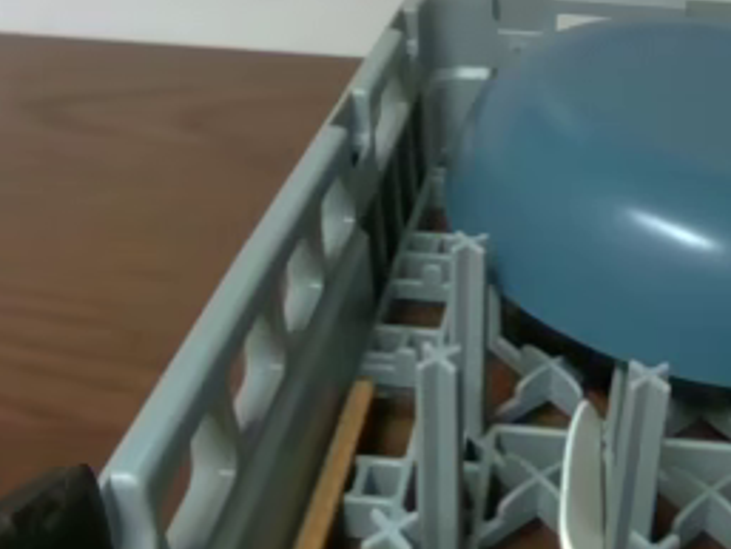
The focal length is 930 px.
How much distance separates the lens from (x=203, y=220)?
466mm

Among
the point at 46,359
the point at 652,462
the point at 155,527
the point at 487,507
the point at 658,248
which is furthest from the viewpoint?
the point at 46,359

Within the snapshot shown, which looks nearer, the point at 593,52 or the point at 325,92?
the point at 593,52

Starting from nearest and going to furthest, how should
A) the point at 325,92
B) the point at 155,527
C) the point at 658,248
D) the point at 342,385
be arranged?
the point at 155,527
the point at 658,248
the point at 342,385
the point at 325,92

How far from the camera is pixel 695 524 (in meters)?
0.278

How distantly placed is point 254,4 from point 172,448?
1.487ft

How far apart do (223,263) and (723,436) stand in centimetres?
23.2

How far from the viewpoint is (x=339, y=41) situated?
60.9cm

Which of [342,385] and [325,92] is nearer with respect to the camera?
[342,385]

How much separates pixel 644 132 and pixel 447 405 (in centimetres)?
11.2

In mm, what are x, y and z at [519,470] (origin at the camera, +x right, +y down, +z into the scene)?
(50, 62, 296)

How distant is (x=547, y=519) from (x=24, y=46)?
51.0 centimetres

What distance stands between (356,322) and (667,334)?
0.400 feet

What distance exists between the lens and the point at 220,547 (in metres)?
0.241

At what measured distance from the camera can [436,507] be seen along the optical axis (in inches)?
10.29

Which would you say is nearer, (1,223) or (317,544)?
(317,544)

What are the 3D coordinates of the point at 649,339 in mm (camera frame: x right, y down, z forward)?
(83, 20, 263)

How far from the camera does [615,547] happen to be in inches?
9.97

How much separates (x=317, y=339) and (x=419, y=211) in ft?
0.451

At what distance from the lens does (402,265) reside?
15.65 inches

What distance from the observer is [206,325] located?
0.780 ft

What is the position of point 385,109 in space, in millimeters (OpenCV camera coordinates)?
(10, -70, 396)

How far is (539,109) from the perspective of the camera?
30.3 cm
